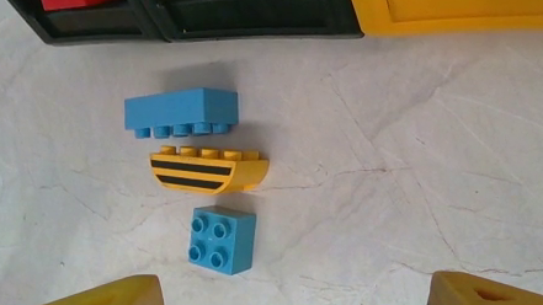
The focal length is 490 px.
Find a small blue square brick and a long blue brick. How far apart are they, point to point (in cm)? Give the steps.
Small blue square brick: at (223, 240), depth ≈ 26.6 cm
Long blue brick: at (181, 113), depth ≈ 27.1 cm
Gap across the image ≈ 7.4 cm
Depth gap = 27.1 − 26.6 = 0.5 cm
Straight-line distance = √(gap across the image² + depth gap²) = √(7.4² + 0.5²) = 7.4 cm
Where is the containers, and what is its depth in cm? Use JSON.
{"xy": [163, 19], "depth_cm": 26.3}
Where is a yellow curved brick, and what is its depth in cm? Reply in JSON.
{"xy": [208, 170], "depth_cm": 25.8}
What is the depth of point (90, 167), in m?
0.357
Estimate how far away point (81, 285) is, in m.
0.355
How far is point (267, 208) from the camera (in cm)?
27.4
